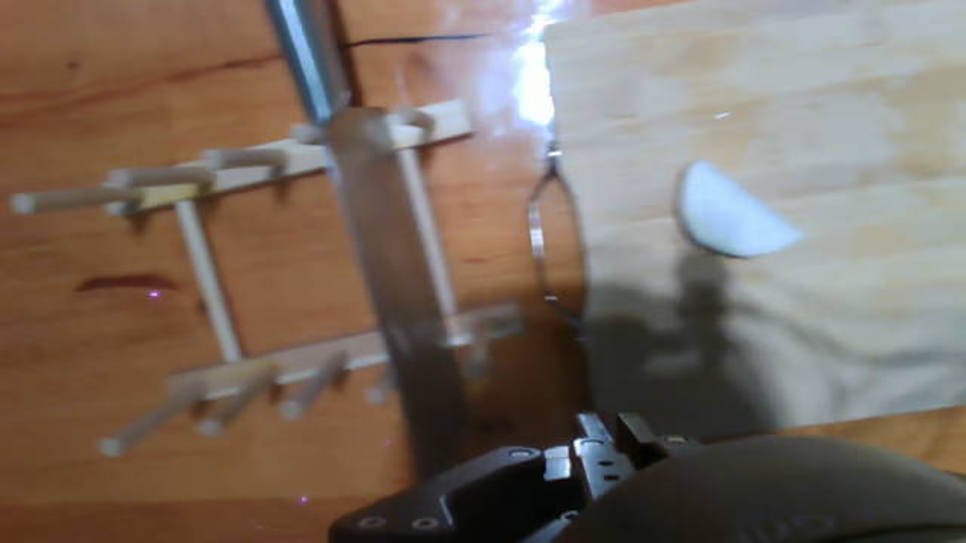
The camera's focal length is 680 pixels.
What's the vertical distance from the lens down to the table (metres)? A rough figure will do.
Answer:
About 0.40 m
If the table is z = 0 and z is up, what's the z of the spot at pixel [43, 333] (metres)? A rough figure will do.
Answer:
About 0.00 m
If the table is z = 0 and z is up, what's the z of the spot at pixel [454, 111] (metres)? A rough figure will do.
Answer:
About 0.02 m
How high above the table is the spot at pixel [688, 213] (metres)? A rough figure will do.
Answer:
About 0.03 m
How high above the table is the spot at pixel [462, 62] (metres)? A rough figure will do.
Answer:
About 0.00 m
